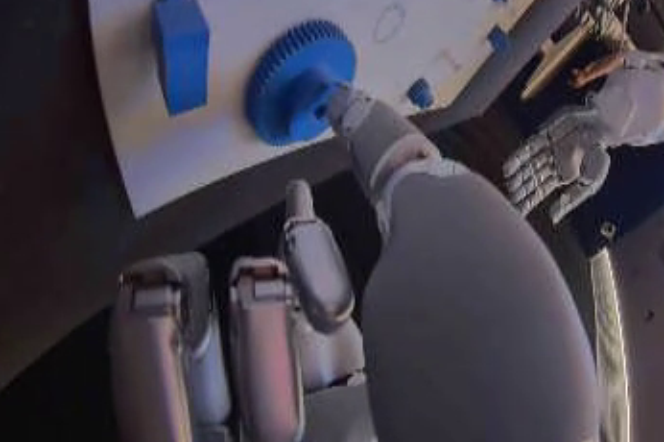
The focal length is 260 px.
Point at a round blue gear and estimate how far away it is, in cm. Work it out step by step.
Pixel: (290, 89)
Opposite edges: (267, 142), (331, 23)
Size in the image = √((331 − 267)² + (142 − 23)²) = 135 px
Real size ≈ 5.7 cm
Depth = focal length × real size / size in the image = 260 × 5.7 / 135 = 11.0 cm
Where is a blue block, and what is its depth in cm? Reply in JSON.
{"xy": [177, 22], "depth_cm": 4.8}
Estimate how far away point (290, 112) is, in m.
0.116
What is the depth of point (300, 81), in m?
0.112
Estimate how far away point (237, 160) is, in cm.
14.6
